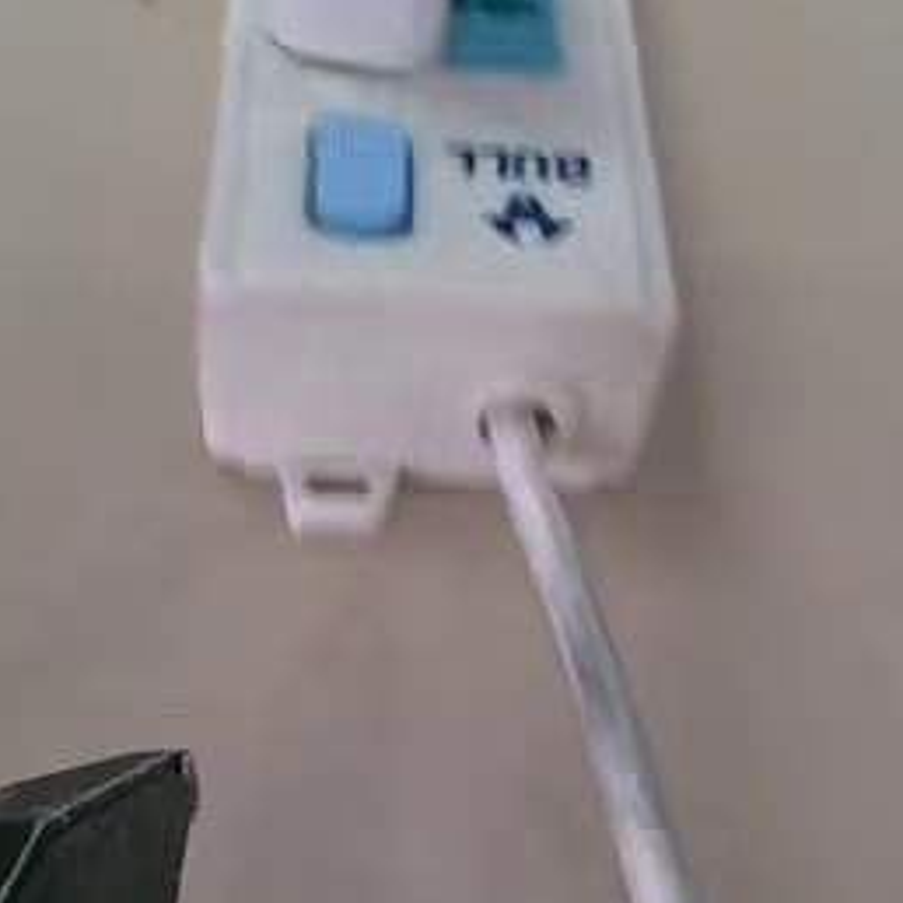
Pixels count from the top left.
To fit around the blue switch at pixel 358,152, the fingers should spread 0.5 inches.
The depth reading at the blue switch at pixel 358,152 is 6.7 inches.
